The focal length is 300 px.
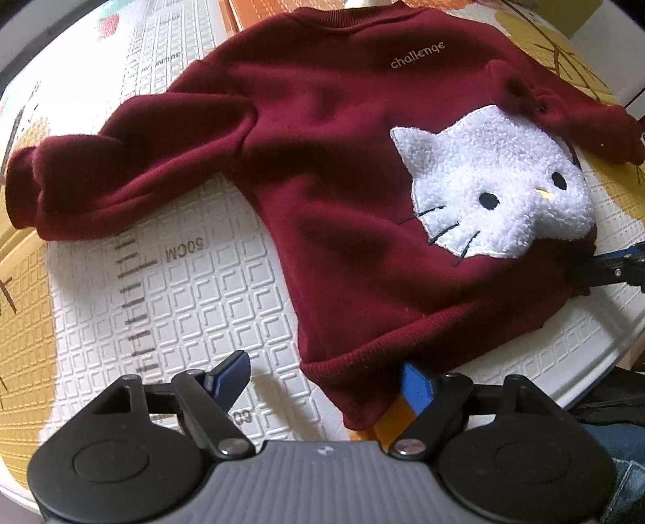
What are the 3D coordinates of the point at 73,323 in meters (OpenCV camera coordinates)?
(-0.186, 0.031, 0.163)

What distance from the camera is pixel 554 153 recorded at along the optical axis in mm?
148

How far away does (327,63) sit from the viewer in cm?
18.3

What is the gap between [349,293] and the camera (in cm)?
15.2

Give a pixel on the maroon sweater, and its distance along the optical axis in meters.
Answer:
[343, 181], 0.167 meters

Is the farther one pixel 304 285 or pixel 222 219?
pixel 222 219

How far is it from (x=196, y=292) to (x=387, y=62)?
0.714ft

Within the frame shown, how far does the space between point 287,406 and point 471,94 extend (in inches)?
9.90

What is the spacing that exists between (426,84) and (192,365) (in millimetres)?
256

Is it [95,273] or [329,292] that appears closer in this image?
[329,292]

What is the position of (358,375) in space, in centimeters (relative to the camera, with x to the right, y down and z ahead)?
(1.7, 4.7, 14.3)

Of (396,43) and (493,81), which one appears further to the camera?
(396,43)

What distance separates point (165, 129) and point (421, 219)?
7.14 inches

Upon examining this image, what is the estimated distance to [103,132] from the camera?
0.155 meters

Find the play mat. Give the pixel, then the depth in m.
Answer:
(182,290), 0.170 m

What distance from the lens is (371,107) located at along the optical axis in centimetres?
17.9

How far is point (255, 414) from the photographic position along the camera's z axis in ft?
0.521

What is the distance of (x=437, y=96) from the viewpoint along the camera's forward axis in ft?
0.599

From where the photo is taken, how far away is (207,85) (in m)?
0.173
